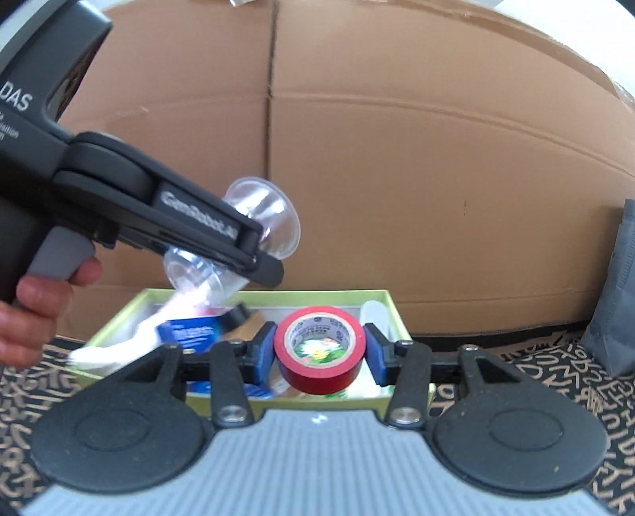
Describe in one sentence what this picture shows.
A gripper holds a roll of tape in front of an open box of assorted items, while a hand on the left works another handheld gripper next to a clear plastic cup, with cardboard behind.

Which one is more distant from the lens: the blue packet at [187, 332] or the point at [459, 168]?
The point at [459, 168].

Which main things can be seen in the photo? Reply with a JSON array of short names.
["roll of tape", "clear plastic cup", "box of items", "handheld gripper", "hand", "cardboard", "patterned cloth"]

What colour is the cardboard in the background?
Light brown

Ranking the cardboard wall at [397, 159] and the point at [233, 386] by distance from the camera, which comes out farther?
The cardboard wall at [397, 159].

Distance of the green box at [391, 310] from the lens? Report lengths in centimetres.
About 27.7cm.

